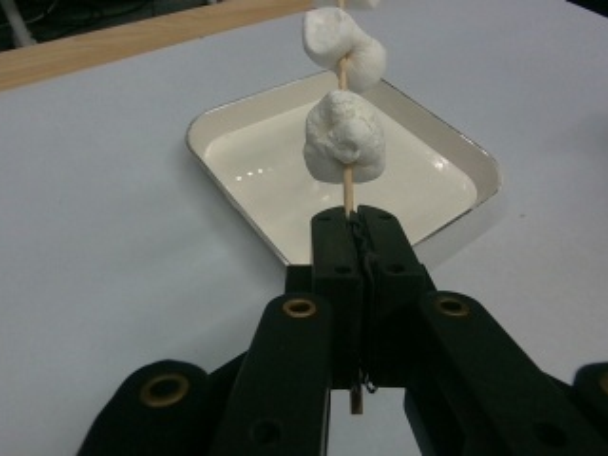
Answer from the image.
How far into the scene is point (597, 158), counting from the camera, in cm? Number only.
28.5

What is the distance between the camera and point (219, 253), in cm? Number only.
21.5

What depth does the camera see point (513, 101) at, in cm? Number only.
32.5

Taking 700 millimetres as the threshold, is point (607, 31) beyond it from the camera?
No.

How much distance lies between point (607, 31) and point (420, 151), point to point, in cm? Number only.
31.5

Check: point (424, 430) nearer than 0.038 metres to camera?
No.

